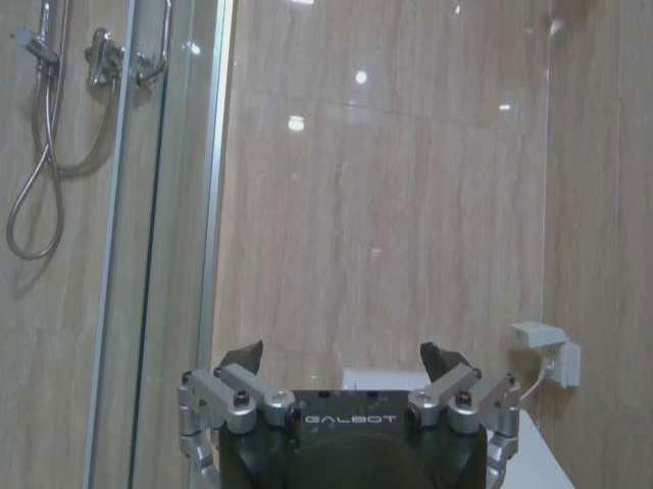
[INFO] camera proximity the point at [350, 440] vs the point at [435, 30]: the point at [350, 440]
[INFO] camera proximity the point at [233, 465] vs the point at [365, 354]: the point at [233, 465]
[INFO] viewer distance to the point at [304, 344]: 100 centimetres
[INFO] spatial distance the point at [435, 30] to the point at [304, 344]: 87 centimetres
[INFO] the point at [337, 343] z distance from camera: 101 centimetres
